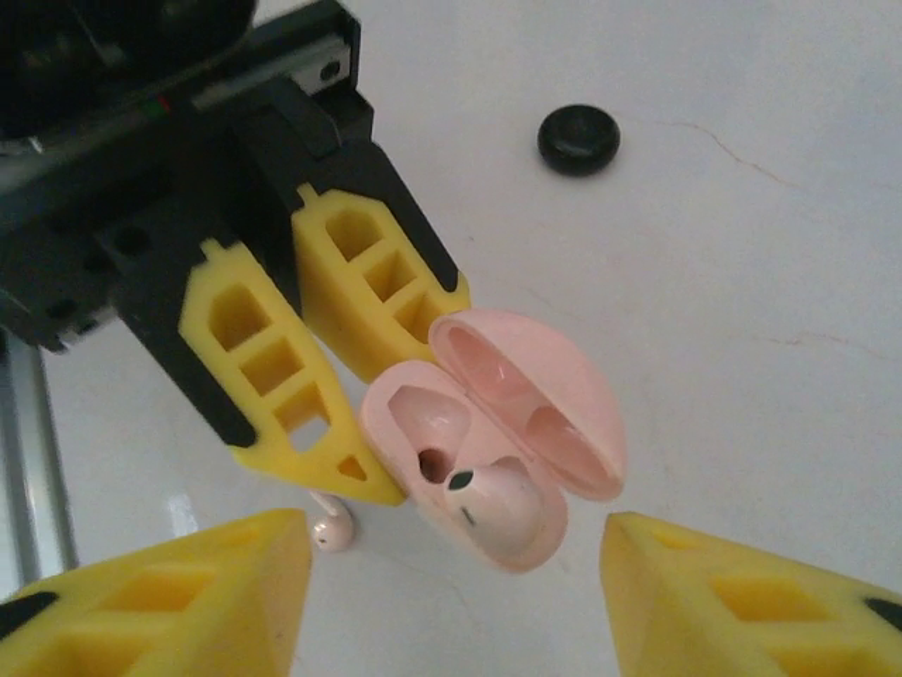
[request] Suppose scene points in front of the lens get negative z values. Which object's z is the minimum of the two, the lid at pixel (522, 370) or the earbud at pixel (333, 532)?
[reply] the earbud
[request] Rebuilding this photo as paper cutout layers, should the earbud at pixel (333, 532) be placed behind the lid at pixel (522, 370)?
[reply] yes
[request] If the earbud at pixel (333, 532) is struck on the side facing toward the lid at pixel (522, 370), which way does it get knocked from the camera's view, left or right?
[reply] left
